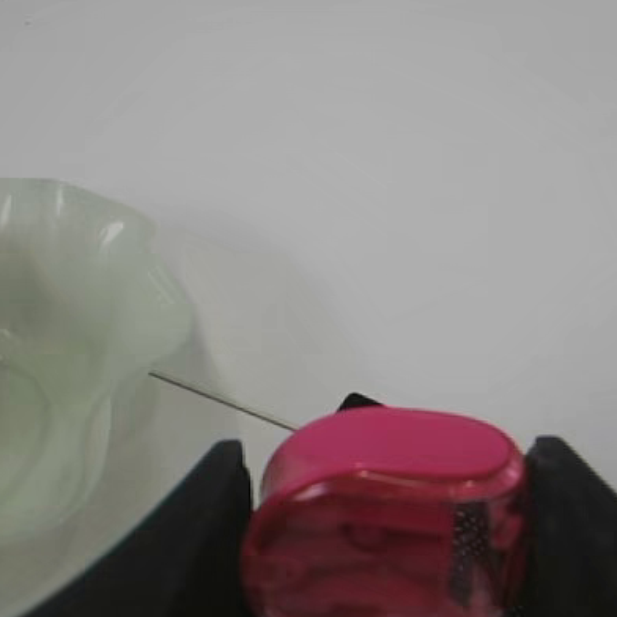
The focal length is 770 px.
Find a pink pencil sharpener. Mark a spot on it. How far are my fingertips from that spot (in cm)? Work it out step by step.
Where the fingertips would meet: pixel (383, 461), depth ≈ 12.1 cm
Pink pencil sharpener: pixel (386, 548), depth ≈ 10.1 cm
Ahead = object depth − fingertip depth = 10.1 − 12.1 = -2.0 cm
Right of the fingertips ≈ 0.1 cm
Down from the fingertips ≈ 0.7 cm
Distance = √(ahead² + right² + down²) = √((-2.0)² + 0.1² + 0.7²) = 2.1 cm
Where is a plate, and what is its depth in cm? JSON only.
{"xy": [59, 422], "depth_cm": 31.6}
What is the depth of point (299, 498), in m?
0.100
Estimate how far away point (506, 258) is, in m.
0.378
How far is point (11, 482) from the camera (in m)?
0.299
